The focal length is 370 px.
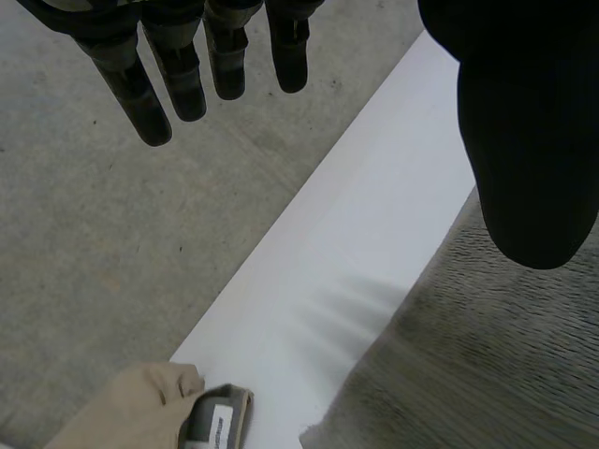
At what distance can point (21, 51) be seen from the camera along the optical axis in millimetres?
504

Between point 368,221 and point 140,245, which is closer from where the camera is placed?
point 368,221

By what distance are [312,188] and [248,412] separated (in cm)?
39.1

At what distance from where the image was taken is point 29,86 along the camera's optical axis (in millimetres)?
510

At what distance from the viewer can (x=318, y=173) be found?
668 millimetres

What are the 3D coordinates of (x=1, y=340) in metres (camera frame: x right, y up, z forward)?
(-0.420, -0.159, 0.512)

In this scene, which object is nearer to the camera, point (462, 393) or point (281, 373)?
point (462, 393)

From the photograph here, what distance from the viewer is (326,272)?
40.2 centimetres

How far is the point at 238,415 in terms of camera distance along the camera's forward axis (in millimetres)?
307

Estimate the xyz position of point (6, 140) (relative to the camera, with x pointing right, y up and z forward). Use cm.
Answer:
(-40.6, 12.0, 50.2)

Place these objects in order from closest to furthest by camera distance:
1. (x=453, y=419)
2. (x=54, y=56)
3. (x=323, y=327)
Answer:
(x=453, y=419), (x=323, y=327), (x=54, y=56)

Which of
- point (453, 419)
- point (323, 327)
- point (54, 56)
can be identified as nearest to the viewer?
point (453, 419)

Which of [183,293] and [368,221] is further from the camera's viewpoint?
[183,293]

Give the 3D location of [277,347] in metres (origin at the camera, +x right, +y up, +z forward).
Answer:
(-0.023, -0.122, 0.374)

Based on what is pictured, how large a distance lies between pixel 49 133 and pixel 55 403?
39.9 cm

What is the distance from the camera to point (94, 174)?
547 millimetres

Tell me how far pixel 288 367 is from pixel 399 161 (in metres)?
0.269

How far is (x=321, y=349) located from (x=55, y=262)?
0.436m

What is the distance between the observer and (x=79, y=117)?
535 mm

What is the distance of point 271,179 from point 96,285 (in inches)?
13.04

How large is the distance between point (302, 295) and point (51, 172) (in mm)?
411

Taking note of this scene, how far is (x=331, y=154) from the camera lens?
683 mm

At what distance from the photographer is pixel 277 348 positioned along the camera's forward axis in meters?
0.374
